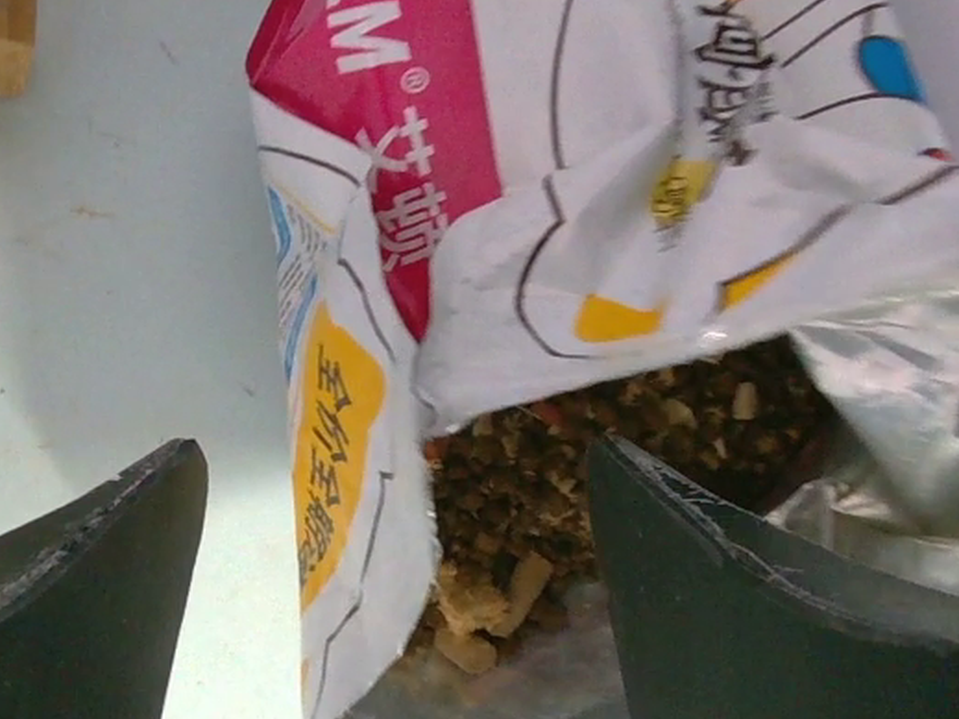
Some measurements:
Operator: Please tell me the depth of the point at [538, 501] as seen from the camera. I need it in millimeters. Just the number.
Robot: 249
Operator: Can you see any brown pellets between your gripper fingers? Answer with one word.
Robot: Yes
Operator: How much approach distance remains between the fingertips and the bag at [575, 150] in millimeters? Just the number.
Robot: 86
Operator: Which side of the fingers is the point at [538, 501] on, and how far over in millimeters? Just the number. Positive means right.
Robot: +44
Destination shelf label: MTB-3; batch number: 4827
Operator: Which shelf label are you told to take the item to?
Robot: The destination shelf label is MTB-3.
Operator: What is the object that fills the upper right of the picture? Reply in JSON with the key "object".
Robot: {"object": "open plastic bag"}
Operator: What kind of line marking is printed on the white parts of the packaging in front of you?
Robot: Thin, dark curving lines run across the white parts of the packaging.
